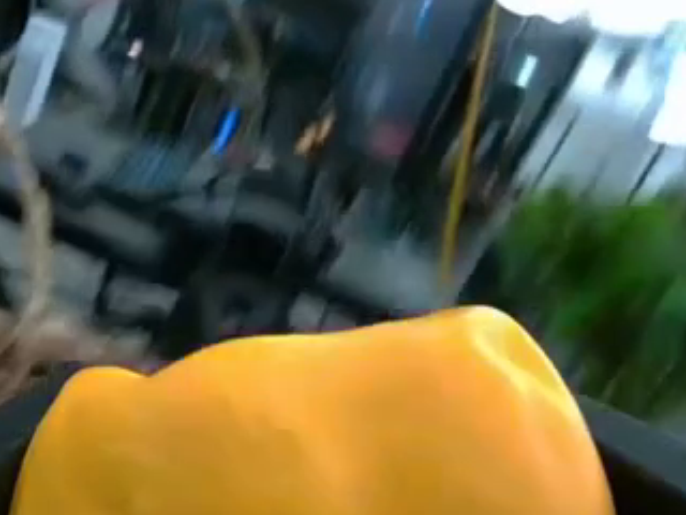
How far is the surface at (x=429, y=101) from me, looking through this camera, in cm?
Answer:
It's 92.1 centimetres away.
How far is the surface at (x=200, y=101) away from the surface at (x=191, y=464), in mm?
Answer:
It comes to 4086 millimetres.
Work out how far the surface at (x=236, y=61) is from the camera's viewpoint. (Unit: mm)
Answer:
Depth: 3989 millimetres.
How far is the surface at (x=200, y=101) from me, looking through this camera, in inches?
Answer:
I'd estimate 156.0 inches.
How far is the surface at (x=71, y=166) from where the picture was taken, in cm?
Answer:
It's roughly 104.5 centimetres from the lens.
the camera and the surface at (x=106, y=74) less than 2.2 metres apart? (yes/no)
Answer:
No.
